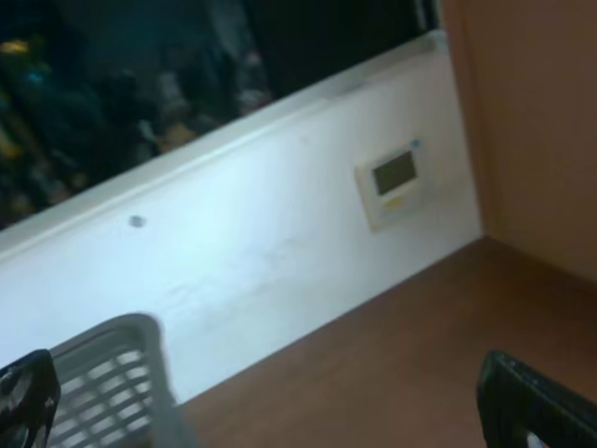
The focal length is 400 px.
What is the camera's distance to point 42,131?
0.55 meters

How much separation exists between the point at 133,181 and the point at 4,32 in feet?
0.82

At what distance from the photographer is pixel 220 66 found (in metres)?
0.61

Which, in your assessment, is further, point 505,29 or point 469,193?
point 469,193

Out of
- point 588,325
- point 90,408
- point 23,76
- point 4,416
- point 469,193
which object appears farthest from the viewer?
point 469,193

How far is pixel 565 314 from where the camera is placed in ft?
2.00

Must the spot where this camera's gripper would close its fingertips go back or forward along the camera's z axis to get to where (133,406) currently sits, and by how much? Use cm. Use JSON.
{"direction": "forward", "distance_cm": 38.5}

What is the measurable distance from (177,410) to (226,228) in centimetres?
32.8

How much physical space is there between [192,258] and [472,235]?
0.55 m

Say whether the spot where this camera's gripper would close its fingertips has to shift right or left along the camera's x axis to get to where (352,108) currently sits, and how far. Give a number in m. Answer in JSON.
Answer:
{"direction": "right", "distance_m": 0.089}

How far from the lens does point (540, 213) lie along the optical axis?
2.232 ft

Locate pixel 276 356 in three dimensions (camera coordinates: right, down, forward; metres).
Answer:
(-0.040, 0.236, 0.717)

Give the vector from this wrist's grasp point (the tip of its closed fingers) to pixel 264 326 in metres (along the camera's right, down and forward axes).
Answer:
(-0.054, 0.144, 0.606)

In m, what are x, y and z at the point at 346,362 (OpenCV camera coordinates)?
(0.076, 0.223, 0.655)

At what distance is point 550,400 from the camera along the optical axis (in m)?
0.07

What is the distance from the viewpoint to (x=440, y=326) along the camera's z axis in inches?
25.99

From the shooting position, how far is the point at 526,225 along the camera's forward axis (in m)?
0.72

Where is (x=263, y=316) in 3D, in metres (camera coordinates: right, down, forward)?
(-0.062, 0.159, 0.693)

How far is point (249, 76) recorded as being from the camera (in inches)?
24.71

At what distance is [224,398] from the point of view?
2.193 feet

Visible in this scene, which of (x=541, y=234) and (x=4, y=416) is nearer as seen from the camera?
(x=4, y=416)

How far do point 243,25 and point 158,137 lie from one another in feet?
0.69

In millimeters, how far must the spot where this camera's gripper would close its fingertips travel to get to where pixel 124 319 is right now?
407

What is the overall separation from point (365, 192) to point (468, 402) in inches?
23.75

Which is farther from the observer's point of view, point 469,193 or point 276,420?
point 469,193

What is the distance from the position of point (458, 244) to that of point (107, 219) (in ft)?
2.09

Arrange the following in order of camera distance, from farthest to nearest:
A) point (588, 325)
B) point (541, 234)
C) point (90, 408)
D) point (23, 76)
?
point (541, 234) → point (588, 325) → point (23, 76) → point (90, 408)
